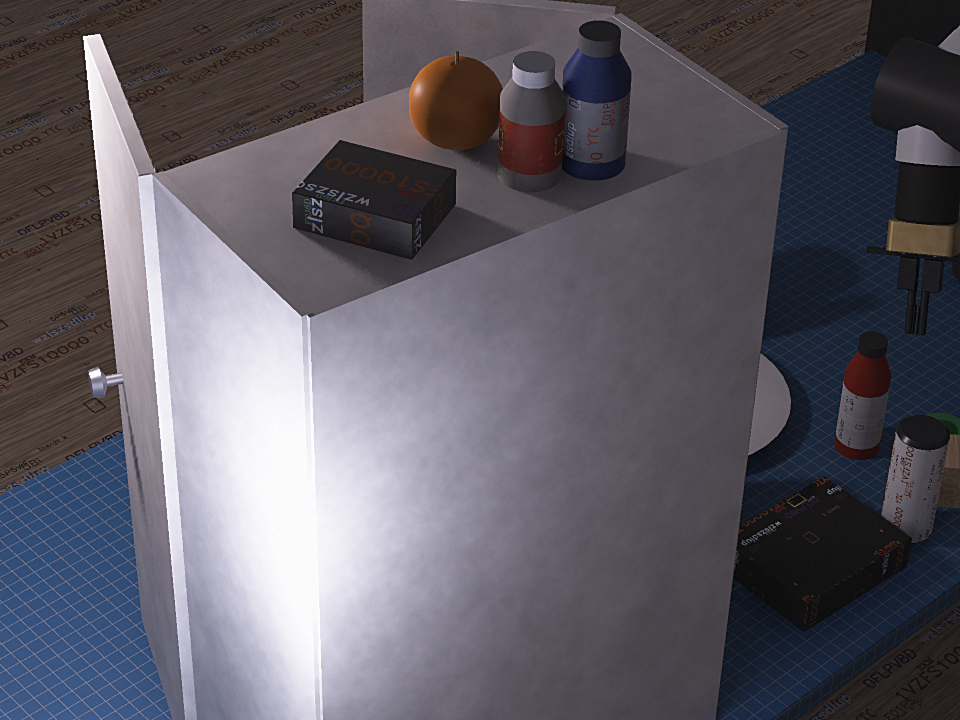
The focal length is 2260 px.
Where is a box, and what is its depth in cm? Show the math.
Location: (817, 553)
Edge pixels: (785, 499), (850, 602)
Span in pixels = √((850 - 785)² + (602 - 499)²) = 122 px
Physical span ≈ 12.9 cm
Distance from the camera = focal length × physical span / span in pixels = 2260 × 12.9 / 122 = 239.0 cm
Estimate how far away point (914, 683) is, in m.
3.220
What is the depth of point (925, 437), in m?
2.238
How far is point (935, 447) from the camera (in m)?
2.231
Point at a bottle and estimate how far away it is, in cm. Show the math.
Location: (531, 125)
Edge pixels: (529, 191), (533, 51)
Span in pixels = √((533 - 529)² + (191 - 51)²) = 140 px
Physical span ≈ 10.2 cm
Distance from the camera = focal length × physical span / span in pixels = 2260 × 10.2 / 140 = 164.7 cm
